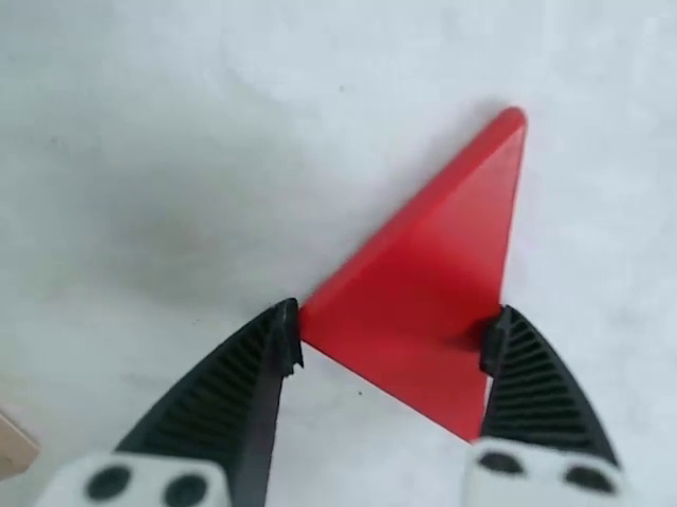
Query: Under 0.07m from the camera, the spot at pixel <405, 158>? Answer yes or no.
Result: No.
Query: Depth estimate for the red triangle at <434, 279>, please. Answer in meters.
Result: 0.109m.
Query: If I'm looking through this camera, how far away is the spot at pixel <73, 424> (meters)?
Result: 0.149m.
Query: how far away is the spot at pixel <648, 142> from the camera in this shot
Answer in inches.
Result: 3.8in.
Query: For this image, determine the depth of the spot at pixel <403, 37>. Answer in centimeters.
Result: 8.8cm.
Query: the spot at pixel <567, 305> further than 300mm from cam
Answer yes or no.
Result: No.
